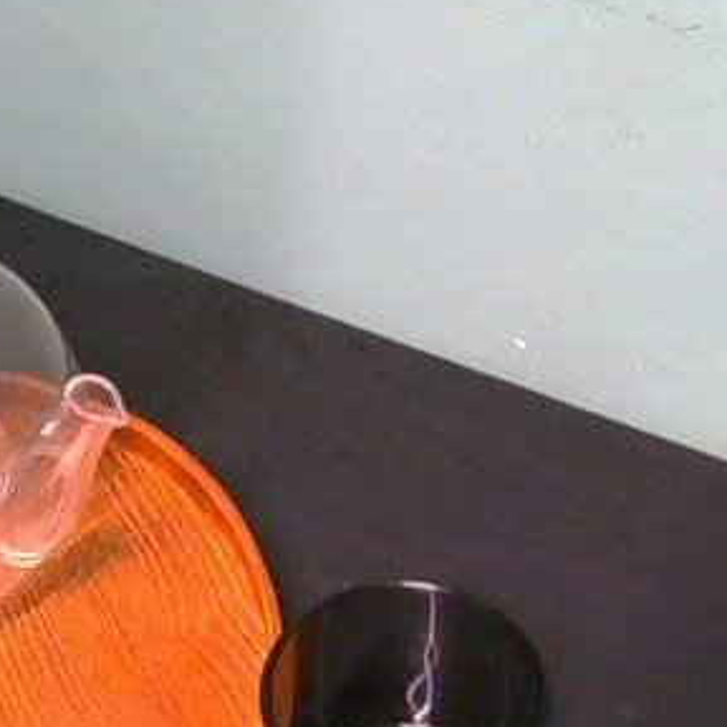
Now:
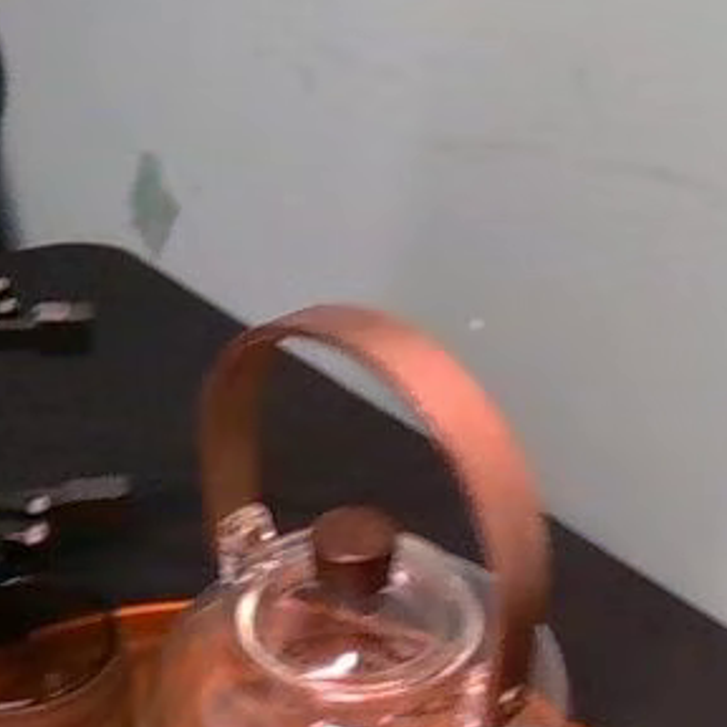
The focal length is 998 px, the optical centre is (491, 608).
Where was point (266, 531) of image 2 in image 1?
out of view
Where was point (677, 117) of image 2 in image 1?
out of view
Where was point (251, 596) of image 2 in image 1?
out of view
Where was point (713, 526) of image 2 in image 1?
[270, 204]
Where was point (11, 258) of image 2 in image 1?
out of view
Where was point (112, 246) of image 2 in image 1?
out of view
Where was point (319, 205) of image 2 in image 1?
out of view
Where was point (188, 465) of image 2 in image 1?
out of view
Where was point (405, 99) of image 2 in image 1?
out of view
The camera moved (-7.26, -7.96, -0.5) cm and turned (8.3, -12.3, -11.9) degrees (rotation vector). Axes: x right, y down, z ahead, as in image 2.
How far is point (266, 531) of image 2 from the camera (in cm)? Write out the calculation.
Match in image 1: out of view, so can't triangulate
Depth ≈ 33.4 cm
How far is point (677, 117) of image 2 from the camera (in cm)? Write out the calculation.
Match in image 1: out of view, so can't triangulate
Depth ≈ 40.3 cm
